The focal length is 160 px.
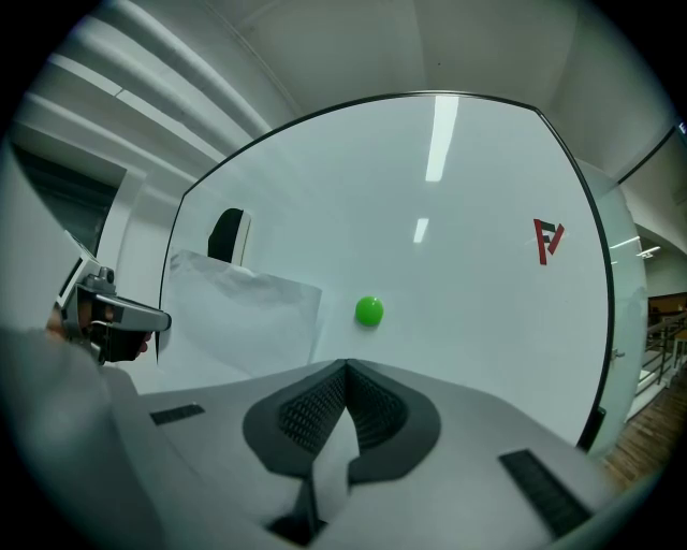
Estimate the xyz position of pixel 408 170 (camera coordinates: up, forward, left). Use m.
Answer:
(0.140, 0.186, -0.083)

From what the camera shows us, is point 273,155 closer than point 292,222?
No

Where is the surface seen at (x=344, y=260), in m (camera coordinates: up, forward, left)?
(0.018, 0.193, 0.002)

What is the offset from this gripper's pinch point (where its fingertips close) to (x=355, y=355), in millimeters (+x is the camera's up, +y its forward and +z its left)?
(-35, 63, -18)

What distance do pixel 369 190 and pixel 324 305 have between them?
159 mm

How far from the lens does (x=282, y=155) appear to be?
0.902 ft

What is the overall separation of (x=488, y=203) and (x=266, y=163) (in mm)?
399

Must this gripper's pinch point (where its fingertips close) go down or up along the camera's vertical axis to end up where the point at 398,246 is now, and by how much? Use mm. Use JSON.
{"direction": "up", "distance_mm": 85}

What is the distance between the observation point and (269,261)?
9.12 inches

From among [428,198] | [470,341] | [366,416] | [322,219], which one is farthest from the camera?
[322,219]

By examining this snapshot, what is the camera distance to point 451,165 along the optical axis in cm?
16.8

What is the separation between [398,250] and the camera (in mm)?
174

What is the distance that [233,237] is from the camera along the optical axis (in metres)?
0.234

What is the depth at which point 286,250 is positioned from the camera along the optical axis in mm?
225

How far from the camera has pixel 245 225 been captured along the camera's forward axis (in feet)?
0.823

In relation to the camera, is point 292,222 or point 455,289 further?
point 292,222

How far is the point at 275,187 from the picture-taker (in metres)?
0.260

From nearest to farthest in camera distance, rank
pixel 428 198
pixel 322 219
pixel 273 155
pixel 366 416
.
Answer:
pixel 366 416, pixel 428 198, pixel 322 219, pixel 273 155

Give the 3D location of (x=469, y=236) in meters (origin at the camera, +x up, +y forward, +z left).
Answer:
(0.043, 0.151, -0.136)

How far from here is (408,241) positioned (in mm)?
173

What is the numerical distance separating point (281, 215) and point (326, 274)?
13.1cm

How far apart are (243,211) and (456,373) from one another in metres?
0.377

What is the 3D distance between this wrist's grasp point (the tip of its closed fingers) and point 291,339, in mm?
104

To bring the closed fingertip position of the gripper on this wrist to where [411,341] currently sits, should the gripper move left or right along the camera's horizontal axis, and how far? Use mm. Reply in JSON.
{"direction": "right", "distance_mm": 75}

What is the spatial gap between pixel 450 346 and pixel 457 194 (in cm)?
17.3

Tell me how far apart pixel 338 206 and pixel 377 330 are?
16.3 cm

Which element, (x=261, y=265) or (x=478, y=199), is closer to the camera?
(x=478, y=199)
